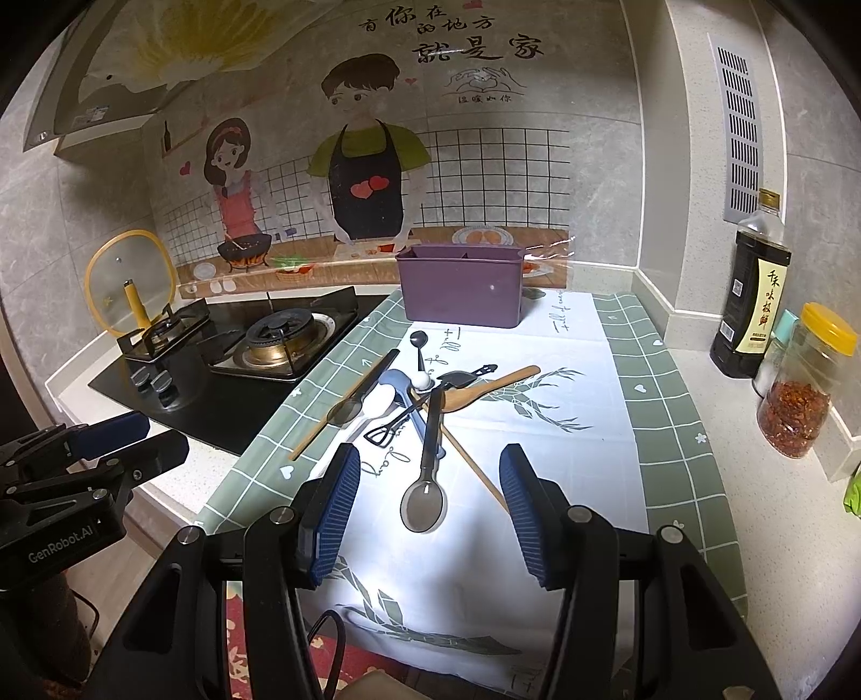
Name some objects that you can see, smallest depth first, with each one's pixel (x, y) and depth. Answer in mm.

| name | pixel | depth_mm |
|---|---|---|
| gray plastic spoon | [422, 504] | 250 |
| green white tablecloth | [608, 393] | 340 |
| white spoon | [380, 400] | 355 |
| wooden spoon | [454, 400] | 356 |
| blue spoon | [402, 384] | 372 |
| white spoon | [421, 381] | 380 |
| black gas stove | [214, 374] | 452 |
| purple plastic box | [472, 285] | 465 |

